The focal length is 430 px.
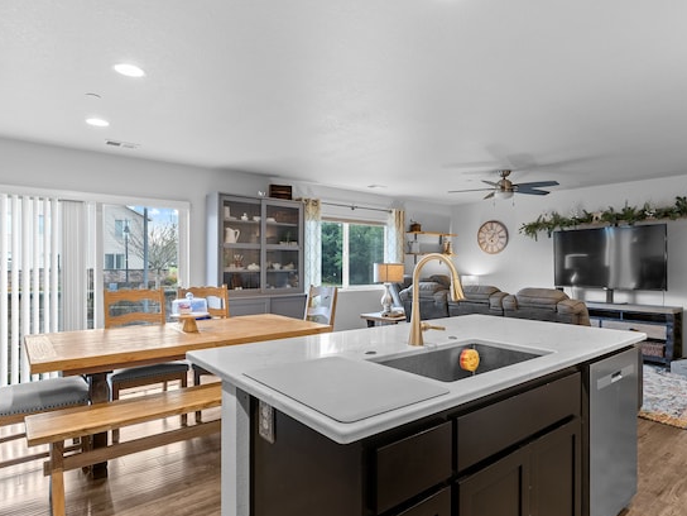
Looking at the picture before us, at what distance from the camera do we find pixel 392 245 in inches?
278

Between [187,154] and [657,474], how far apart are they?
14.9ft

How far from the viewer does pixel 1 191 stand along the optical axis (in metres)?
3.82

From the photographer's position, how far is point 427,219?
7679 millimetres

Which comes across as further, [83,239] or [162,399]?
[83,239]

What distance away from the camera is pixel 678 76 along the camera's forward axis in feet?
8.04

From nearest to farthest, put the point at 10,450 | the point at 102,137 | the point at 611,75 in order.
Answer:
the point at 611,75, the point at 10,450, the point at 102,137

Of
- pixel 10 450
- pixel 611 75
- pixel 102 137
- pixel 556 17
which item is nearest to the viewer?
pixel 556 17

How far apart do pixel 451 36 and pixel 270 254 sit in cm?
363

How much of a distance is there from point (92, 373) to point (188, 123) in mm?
1951

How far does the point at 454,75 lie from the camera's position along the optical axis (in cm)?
249

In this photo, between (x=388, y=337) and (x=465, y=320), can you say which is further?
(x=465, y=320)

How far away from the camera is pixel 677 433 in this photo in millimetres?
3081

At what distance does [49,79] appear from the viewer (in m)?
2.58

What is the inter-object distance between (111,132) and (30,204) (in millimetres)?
1145

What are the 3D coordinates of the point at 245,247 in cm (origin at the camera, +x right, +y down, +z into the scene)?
(-112, -12, 501)

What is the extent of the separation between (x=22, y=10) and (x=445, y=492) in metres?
2.48

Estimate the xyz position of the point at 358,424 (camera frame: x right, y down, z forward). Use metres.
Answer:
(0.03, 0.37, 0.95)

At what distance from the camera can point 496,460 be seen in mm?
1332

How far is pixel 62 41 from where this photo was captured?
2.15 metres

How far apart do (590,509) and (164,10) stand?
9.15ft

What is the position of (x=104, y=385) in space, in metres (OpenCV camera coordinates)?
(-1.38, 0.74, 2.52)

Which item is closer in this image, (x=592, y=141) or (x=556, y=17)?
(x=556, y=17)
